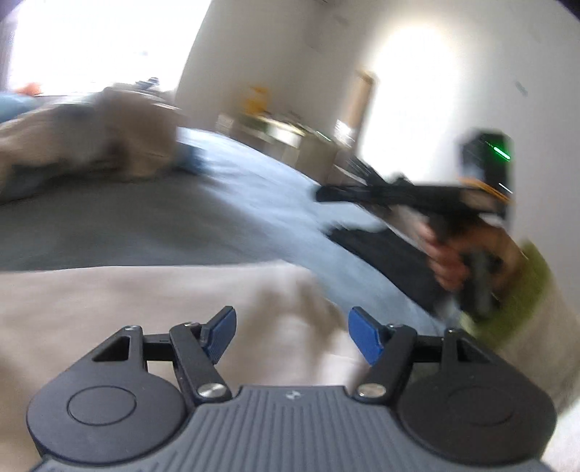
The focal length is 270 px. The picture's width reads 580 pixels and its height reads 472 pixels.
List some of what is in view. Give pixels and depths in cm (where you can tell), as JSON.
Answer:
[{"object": "dark garment", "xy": [380, 251], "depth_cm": 55.0}, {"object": "bed", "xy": [162, 232], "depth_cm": 37.9}, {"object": "green sleeve", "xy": [525, 291]}, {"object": "pale beige garment", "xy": [144, 309], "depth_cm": 21.1}]

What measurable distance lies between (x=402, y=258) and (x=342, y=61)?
223.1cm

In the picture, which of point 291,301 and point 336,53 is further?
point 336,53

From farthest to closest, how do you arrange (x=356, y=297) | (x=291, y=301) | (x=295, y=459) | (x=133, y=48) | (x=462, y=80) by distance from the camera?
(x=133, y=48), (x=462, y=80), (x=356, y=297), (x=291, y=301), (x=295, y=459)

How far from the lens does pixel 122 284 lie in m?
0.221

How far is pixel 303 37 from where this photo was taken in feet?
6.902

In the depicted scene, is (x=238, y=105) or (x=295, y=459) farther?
(x=238, y=105)

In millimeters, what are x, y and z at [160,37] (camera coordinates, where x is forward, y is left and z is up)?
(1831, 1333, 2130)

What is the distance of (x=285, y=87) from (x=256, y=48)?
1.671 ft

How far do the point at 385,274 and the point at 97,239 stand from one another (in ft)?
1.562

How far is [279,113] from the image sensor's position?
7.636 feet

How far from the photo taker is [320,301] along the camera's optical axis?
1.024ft

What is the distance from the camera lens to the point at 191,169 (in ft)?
2.219

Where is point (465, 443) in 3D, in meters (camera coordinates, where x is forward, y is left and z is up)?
(0.036, -0.035, -0.038)

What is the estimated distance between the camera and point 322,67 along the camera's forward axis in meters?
2.120

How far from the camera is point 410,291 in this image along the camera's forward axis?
0.441 m

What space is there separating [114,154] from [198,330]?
572mm

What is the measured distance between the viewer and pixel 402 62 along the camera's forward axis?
159.5 centimetres
